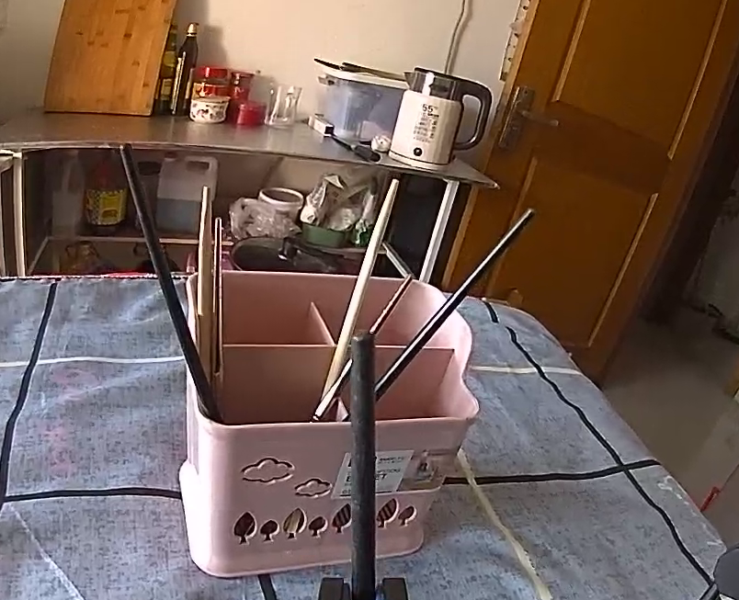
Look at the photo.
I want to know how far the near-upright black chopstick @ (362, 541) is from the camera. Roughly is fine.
approx. 0.1 m
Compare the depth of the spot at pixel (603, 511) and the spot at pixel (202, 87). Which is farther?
the spot at pixel (202, 87)
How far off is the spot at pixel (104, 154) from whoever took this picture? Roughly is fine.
approx. 1.4 m
